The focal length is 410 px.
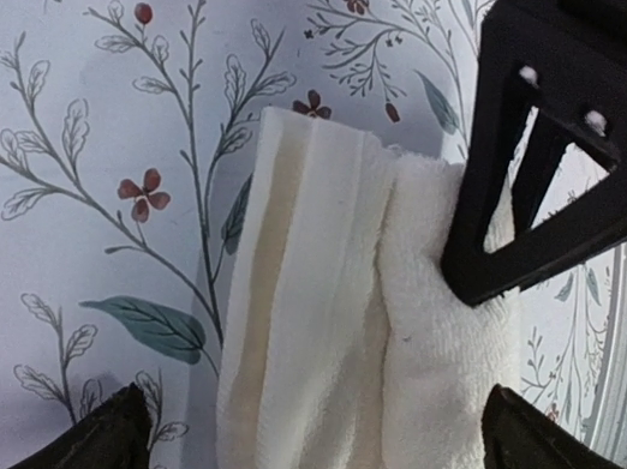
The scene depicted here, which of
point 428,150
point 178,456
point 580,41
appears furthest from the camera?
point 428,150

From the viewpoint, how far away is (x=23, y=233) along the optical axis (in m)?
0.088

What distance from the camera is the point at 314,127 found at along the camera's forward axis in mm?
112

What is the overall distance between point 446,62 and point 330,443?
0.539ft

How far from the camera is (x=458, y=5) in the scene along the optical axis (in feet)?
0.607

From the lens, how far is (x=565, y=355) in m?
0.206

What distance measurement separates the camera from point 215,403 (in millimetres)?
110

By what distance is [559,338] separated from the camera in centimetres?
20.3

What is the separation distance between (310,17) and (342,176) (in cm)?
7.2

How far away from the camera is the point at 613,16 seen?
0.059 metres

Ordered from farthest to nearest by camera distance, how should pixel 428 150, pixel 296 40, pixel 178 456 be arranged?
pixel 428 150, pixel 296 40, pixel 178 456

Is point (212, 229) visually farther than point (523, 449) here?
Yes

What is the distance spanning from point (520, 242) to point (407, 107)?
0.082 m

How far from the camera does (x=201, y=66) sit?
116mm

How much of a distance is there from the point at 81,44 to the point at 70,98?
0.057ft

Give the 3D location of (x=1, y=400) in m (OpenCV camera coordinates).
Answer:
(-0.081, 0.045, 0.080)

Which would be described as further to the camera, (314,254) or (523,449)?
(314,254)

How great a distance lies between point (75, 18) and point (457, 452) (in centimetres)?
16.9

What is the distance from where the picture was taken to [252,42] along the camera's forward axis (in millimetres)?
125

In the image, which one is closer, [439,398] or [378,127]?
[439,398]

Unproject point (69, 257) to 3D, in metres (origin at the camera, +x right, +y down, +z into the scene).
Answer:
(-0.063, 0.007, 0.094)

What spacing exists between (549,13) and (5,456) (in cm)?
17.8

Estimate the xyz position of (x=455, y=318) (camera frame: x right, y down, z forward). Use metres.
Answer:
(0.040, 0.024, 0.110)
